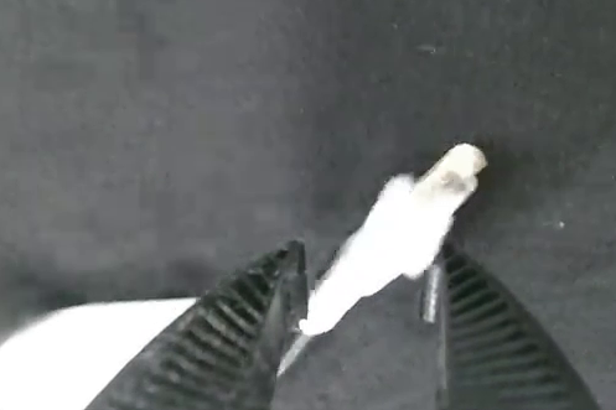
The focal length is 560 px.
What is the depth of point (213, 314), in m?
0.103
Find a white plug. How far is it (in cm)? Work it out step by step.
Position in the image: (392, 234)
Edge pixels: (363, 221), (428, 268)
Span in the image = √((428 - 363)² + (268 - 221)²) = 80 px
True span ≈ 1.8 cm
Depth = focal length · true span / span in the image = 560 · 1.8 / 80 = 12.6 cm
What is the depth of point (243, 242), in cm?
13.2
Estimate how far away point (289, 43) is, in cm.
11.1
